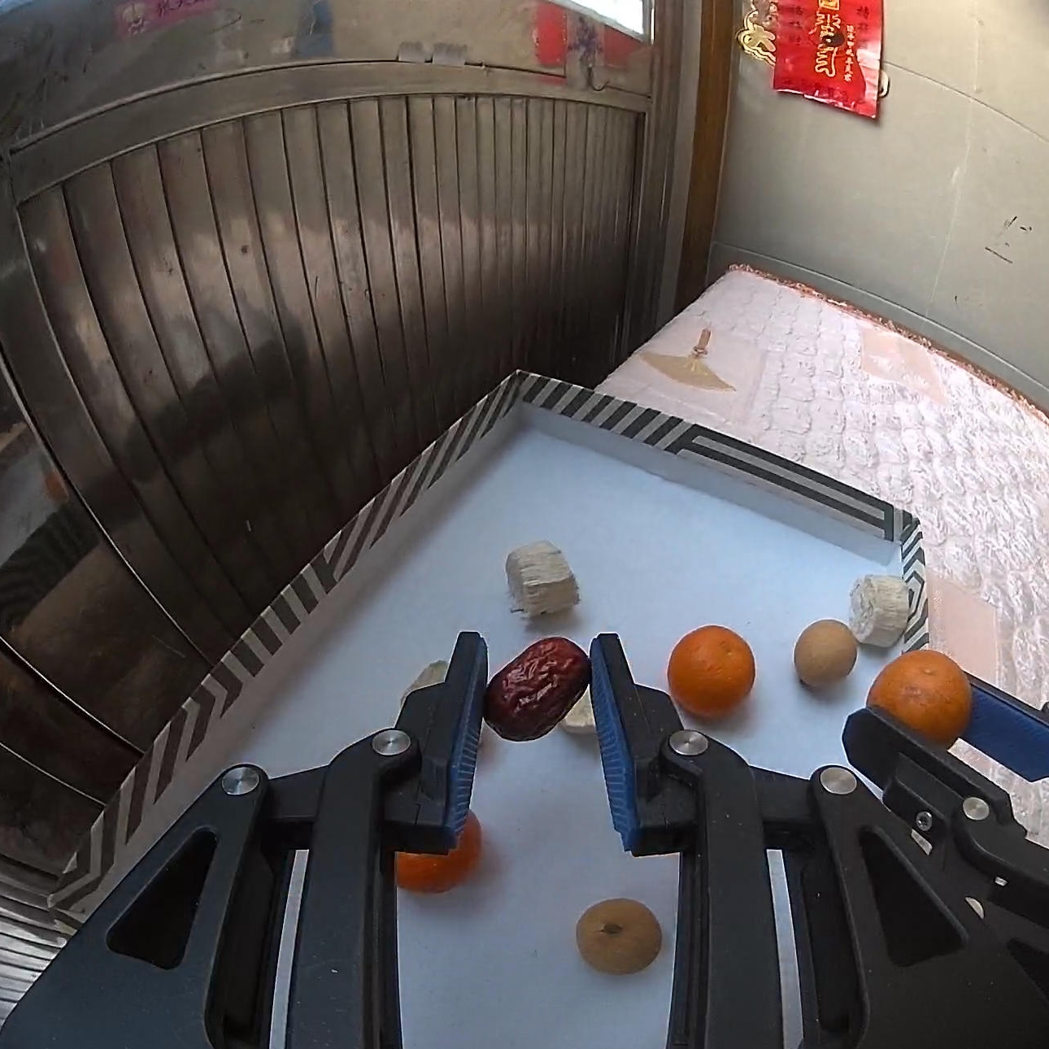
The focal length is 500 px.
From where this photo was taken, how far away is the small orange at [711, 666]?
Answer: 6 inches.
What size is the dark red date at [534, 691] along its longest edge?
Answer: 1 inch.
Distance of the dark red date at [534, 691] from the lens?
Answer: 4 inches.
